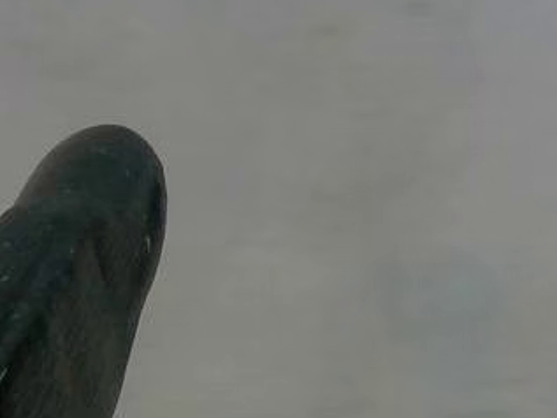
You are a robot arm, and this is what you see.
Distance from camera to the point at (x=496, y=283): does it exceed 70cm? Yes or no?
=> Yes
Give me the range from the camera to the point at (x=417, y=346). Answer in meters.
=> Approx. 0.890m
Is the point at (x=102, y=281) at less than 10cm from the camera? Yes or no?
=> Yes
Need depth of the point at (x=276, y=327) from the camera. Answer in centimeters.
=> Approx. 84.5cm
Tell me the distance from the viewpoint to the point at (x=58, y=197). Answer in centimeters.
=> Approx. 8.0cm
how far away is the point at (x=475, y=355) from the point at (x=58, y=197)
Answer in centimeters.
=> Approx. 89.5cm
